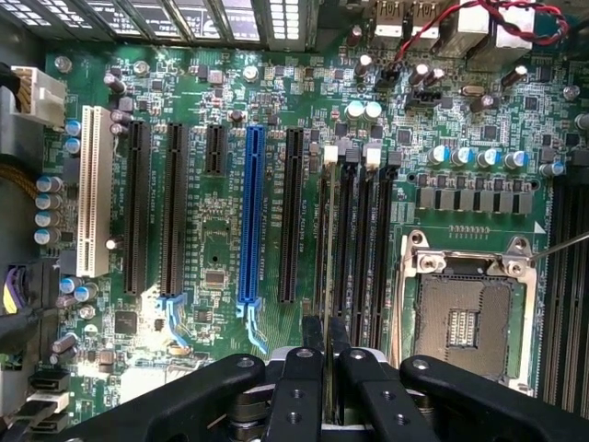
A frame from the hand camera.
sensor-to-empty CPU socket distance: 193 mm
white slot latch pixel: (332, 155)
